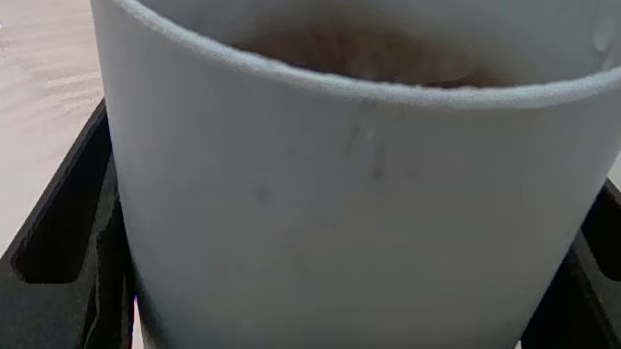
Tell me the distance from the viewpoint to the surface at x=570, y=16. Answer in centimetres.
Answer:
9
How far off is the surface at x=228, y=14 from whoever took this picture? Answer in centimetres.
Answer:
11
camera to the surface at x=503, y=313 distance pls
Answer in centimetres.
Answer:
8
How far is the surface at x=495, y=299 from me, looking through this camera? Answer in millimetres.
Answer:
72
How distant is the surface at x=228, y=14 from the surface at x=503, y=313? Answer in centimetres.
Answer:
6
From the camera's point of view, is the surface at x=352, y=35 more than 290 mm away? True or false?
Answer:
False
